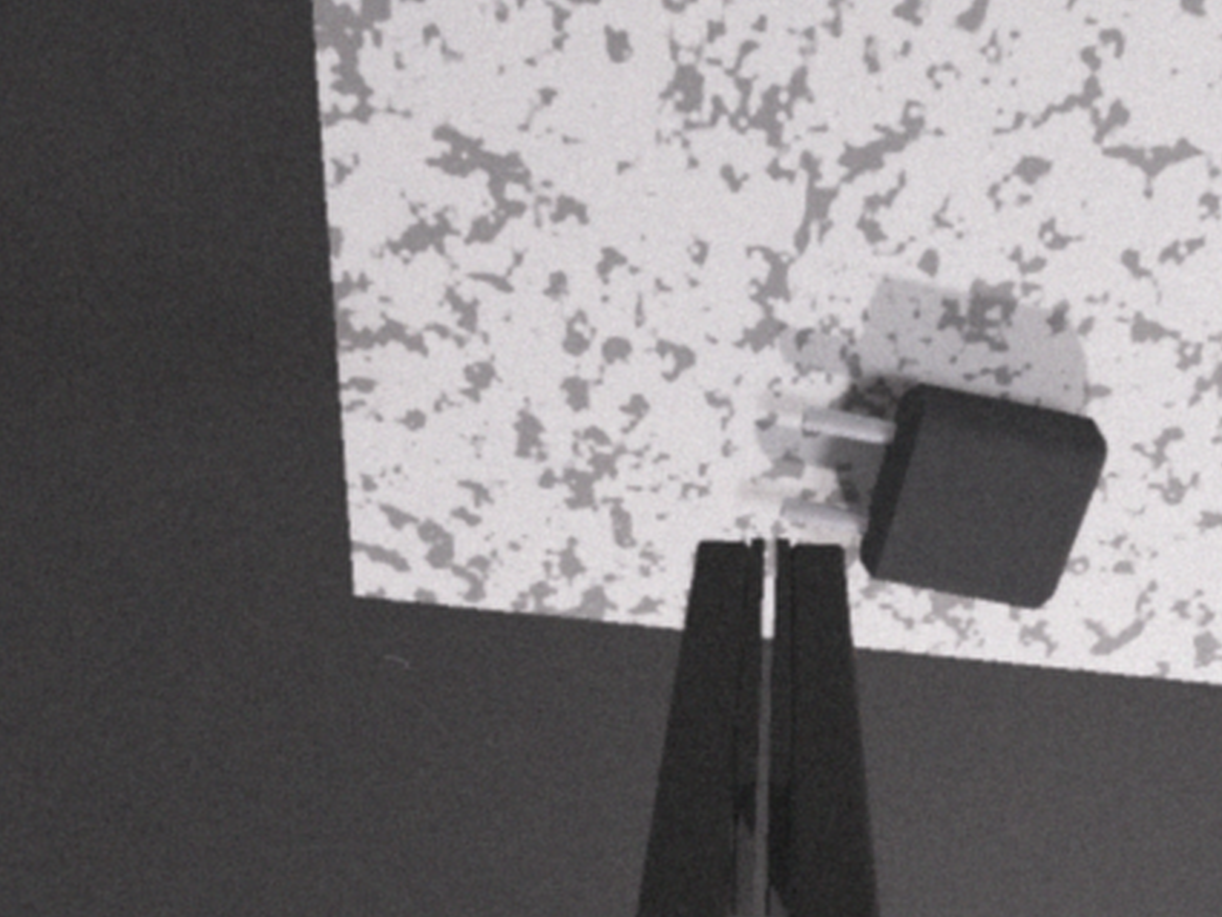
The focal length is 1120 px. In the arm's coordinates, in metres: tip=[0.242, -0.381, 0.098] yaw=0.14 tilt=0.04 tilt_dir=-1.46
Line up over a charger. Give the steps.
Charger: pixel (967, 492)
Spot straight below the gripper: (777, 350)
Offset right in the image ≈ 0.036 m
Offset up in the image ≈ -0.020 m
Image right, in the arm's axes = (cos(yaw), sin(yaw)) = (cos(0.14), sin(0.14)) = (0.990, 0.140)
Image up, in the arm's axes = (-sin(yaw), cos(yaw)) = (-0.140, 0.990)
Move = offset right × image right + offset up × image up = 0.036 × (0.990, 0.140) + (-0.020) × (-0.140, 0.990) = (0.038, -0.015) m
Goal = tip + move = (0.242, -0.381) + (0.038, -0.015) = (0.280, -0.396) m
Length of the move = √(0.038² + (-0.015)²) = 0.041 m
Already lined up (within 0.02 m)? 0.041 ≥ 0.02, so no
